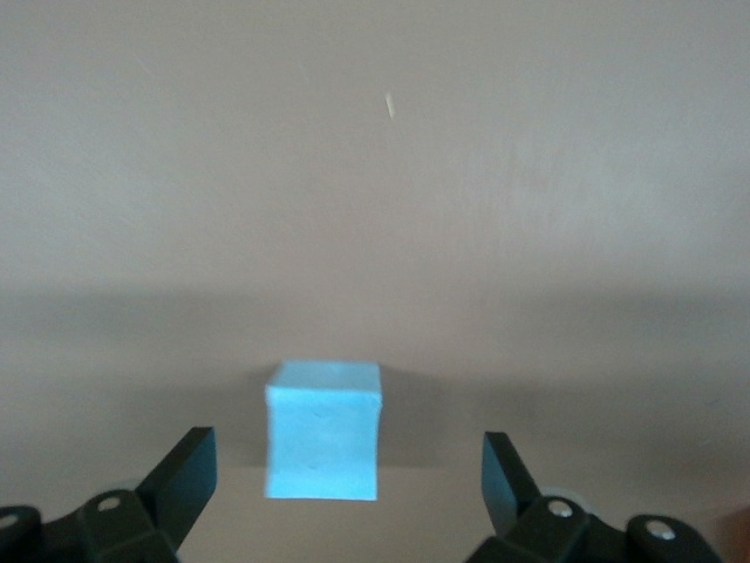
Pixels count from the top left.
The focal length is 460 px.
Q1. Would a 30 millimetres slot accommodate the blue block widthwise? Return a boolean.
A1. False

